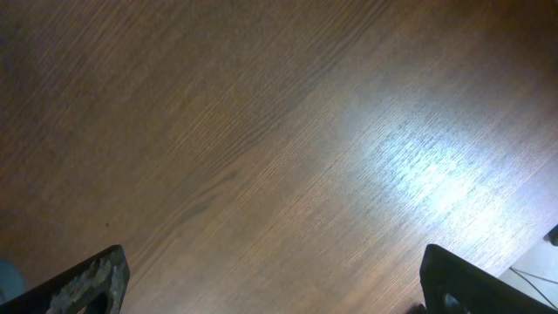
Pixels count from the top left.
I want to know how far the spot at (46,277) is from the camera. 317 millimetres.
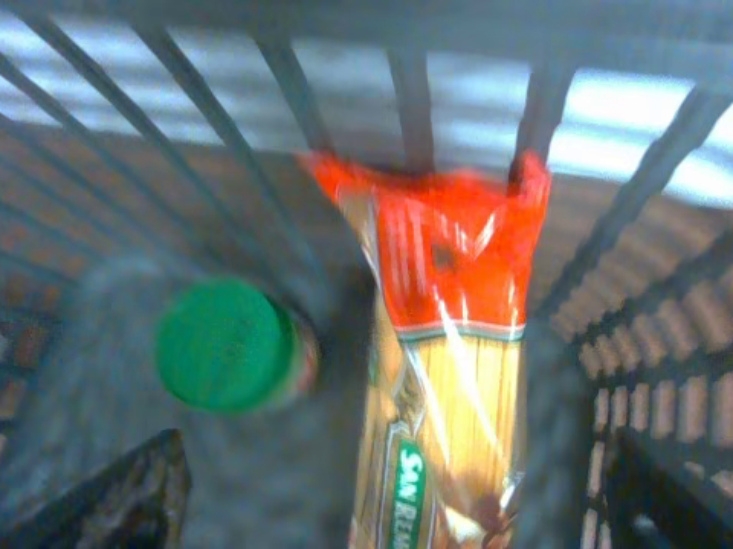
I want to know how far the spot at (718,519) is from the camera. 59 millimetres.
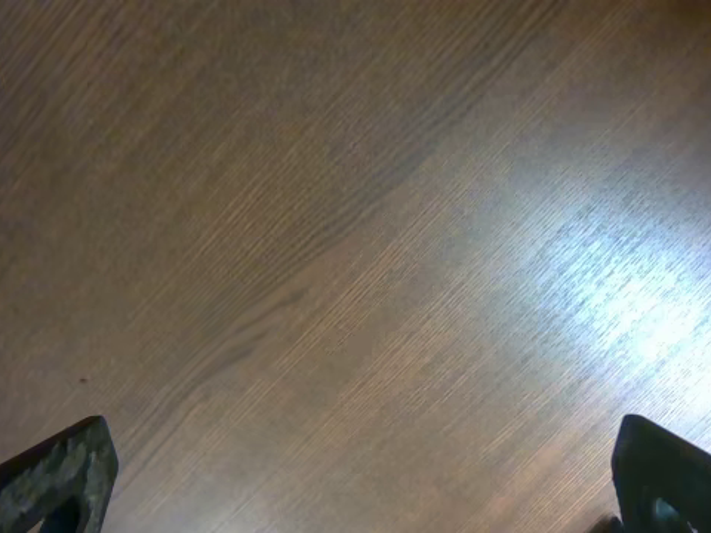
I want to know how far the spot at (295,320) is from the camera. 319 millimetres.
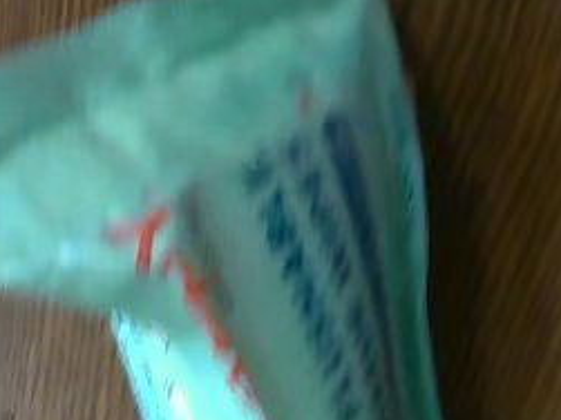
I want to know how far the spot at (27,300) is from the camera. 131 millimetres.
